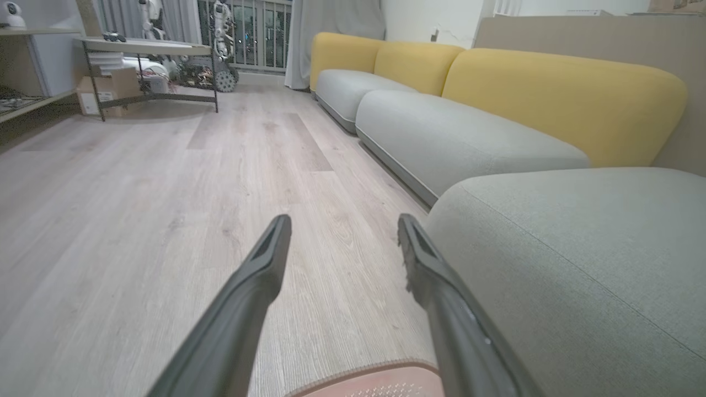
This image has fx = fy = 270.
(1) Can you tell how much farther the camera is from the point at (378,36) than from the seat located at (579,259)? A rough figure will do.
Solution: around 2.9 m
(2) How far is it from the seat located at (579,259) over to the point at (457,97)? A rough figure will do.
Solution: around 1.6 m
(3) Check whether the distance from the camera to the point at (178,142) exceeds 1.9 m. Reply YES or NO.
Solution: NO
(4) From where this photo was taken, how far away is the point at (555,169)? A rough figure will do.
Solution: around 0.9 m
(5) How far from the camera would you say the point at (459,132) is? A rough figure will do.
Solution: around 1.0 m
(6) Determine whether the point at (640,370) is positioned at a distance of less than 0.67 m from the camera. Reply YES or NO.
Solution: YES
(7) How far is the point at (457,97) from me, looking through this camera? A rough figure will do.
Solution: around 1.7 m
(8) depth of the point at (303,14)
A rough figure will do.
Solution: around 3.1 m
